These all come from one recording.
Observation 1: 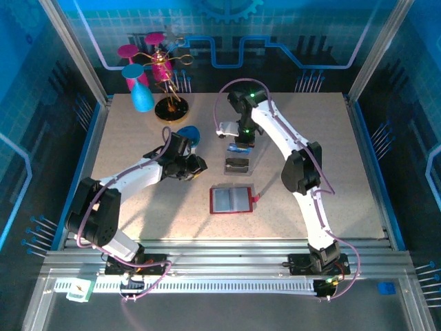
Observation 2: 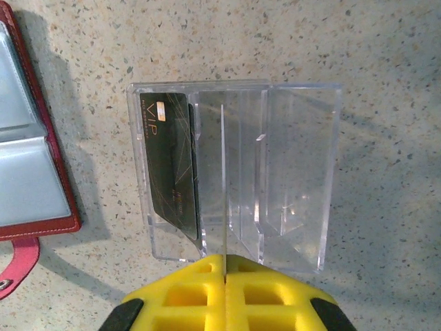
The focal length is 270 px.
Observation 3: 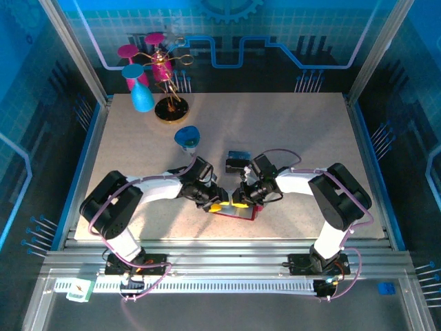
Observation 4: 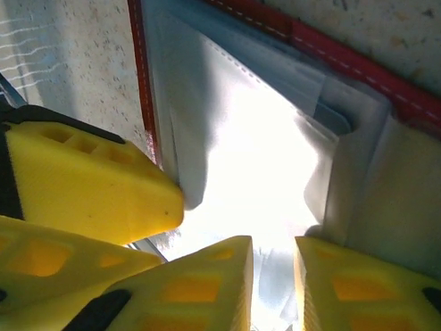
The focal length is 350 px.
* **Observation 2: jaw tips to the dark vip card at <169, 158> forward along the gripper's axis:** 79 mm
